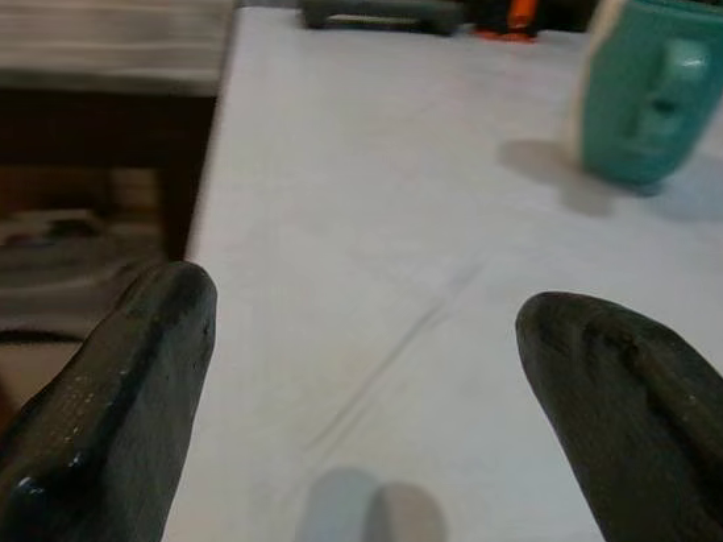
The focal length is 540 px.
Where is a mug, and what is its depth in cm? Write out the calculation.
Location: (653, 89)
Edge pixels: (583, 72), (716, 106)
Size in pixels = √((716 - 583)² + (106 - 72)²) = 137 px
Physical size ≈ 7.1 cm
Depth = focal length · physical size / size in pixels = 540 · 7.1 / 137 = 28.0 cm
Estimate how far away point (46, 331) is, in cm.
89.1
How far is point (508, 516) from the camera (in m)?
0.14
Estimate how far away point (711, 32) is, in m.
0.26
